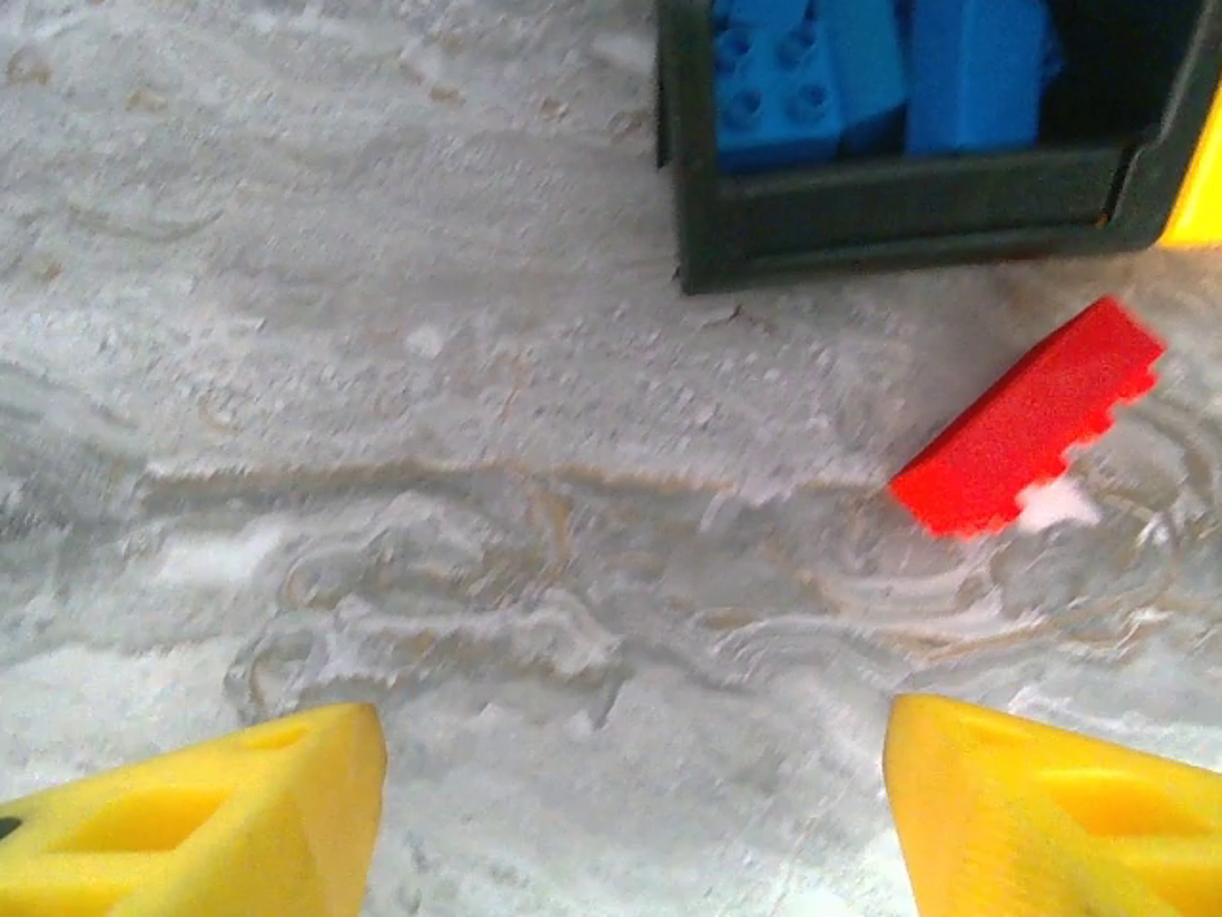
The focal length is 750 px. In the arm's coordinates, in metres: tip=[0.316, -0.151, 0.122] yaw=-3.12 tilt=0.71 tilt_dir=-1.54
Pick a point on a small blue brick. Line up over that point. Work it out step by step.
Small blue brick: at (778, 106)
Spot straight below the gripper: (637, 700)
Offset right in the picture ≈ 0.036 m
Offset up in the picture ≈ 0.142 m
Picture right, in the arm's axes = (cos(yaw), sin(yaw)) = (cos(-3.12), sin(-3.12)) = (-1.000, -0.022)
Picture up, in the arm's axes = (-sin(yaw), cos(yaw)) = (0.022, -1.000)
Move = offset right × picture right + offset up × picture up = 0.036 × (-1.000, -0.022) + 0.142 × (0.022, -1.000) = (-0.033, -0.143) m
Goal = tip + move = (0.316, -0.151) + (-0.033, -0.143) = (0.283, -0.294) m
Length of the move = √((-0.033)² + (-0.143)²) = 0.147 m
Lined up to begin with (within 0.02 m)? 0.147 ≥ 0.02, so no
